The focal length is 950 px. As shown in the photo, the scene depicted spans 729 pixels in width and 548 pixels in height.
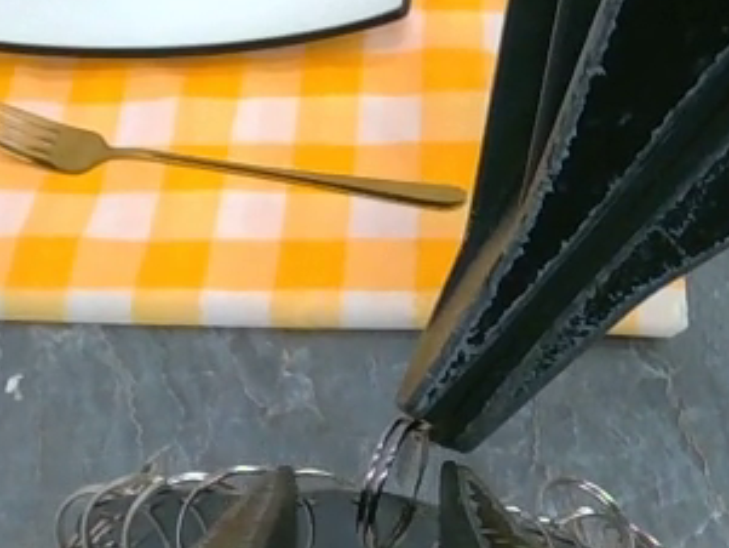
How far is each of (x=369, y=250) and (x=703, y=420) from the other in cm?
13.3

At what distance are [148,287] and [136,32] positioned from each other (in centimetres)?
13.0

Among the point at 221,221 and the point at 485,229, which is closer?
the point at 485,229

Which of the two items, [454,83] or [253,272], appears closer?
[253,272]

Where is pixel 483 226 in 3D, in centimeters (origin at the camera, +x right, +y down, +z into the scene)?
(1.8, -0.7, 14.6)

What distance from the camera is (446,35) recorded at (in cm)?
42.2

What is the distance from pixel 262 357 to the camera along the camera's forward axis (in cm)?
34.4

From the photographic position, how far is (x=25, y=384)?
0.35 metres

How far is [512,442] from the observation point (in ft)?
1.03

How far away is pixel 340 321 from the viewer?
0.34 meters

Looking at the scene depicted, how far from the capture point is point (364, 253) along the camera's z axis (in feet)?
1.17

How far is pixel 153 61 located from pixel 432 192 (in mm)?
146

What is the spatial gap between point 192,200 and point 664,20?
0.30 meters

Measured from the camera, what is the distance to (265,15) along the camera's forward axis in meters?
0.42

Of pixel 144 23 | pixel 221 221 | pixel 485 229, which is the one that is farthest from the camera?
pixel 144 23

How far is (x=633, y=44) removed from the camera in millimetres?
101

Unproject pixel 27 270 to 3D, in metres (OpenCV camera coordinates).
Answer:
(-0.128, -0.001, 0.366)

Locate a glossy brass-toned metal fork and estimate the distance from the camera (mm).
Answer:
(148, 156), 398 mm
